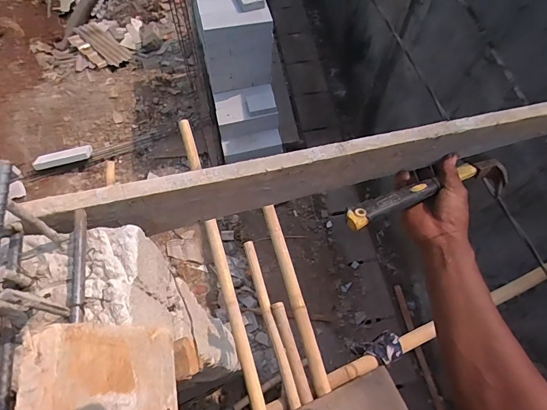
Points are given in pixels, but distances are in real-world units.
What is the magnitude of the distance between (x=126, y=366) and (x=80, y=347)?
0.164 feet

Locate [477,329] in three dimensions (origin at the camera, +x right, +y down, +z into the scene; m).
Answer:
(0.228, 0.139, 0.395)

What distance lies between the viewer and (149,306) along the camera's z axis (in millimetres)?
344

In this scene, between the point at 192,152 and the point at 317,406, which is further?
the point at 192,152

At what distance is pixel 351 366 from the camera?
1.391m

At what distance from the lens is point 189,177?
1.179 feet

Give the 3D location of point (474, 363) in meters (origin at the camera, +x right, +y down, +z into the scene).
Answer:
(0.220, 0.174, 0.386)

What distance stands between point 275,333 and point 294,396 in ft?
0.758

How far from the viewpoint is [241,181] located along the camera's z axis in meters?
0.373

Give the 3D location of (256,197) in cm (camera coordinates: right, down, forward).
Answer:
(-2.0, -1.0, 42.2)

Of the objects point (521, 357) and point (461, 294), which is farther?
point (461, 294)

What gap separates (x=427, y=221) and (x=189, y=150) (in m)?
1.219

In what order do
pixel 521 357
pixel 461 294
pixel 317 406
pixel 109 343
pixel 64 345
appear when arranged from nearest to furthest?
1. pixel 64 345
2. pixel 109 343
3. pixel 521 357
4. pixel 461 294
5. pixel 317 406

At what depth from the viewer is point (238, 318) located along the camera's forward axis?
123.8 cm

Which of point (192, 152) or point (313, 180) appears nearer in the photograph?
point (313, 180)

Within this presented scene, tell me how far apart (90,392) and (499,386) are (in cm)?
38.7

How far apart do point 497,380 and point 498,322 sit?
63 mm

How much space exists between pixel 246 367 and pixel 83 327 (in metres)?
1.114

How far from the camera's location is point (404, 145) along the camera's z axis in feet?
1.371

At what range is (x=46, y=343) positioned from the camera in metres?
0.172

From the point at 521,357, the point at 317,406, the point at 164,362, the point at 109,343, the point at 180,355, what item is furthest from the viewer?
the point at 317,406

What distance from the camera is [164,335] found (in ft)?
1.006

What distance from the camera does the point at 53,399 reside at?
161 millimetres
